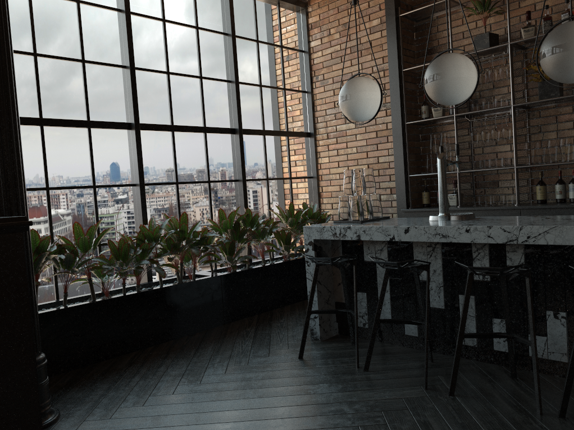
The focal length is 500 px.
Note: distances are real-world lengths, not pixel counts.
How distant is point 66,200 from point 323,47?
139 inches

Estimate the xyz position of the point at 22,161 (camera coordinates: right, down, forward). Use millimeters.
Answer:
(-1438, -288, 2706)

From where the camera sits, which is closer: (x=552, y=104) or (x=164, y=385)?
(x=164, y=385)

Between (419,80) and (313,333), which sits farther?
(419,80)

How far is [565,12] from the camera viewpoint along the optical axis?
171 inches

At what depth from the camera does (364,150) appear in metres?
5.76

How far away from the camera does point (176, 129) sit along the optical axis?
4.89 m

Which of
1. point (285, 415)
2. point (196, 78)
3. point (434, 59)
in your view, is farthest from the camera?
point (196, 78)

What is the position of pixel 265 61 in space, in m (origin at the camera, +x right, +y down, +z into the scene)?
(-0.25, -1.78, 5.78)

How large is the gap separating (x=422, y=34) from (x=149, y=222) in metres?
3.63

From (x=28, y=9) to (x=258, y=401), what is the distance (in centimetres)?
348

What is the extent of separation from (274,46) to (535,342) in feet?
14.8

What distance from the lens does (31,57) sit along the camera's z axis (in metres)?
3.97

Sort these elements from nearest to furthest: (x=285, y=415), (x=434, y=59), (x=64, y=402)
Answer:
(x=285, y=415) → (x=64, y=402) → (x=434, y=59)

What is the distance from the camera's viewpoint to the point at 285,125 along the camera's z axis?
19.7 feet

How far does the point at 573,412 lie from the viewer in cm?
244

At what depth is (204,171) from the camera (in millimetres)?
5145

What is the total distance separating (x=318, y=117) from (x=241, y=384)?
3933mm

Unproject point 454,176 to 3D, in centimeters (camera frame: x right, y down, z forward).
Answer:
(183, -42, 546)

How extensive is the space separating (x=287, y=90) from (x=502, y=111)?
7.97 ft

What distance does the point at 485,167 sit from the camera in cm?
492

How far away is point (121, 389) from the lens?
10.3ft

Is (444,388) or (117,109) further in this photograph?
(117,109)
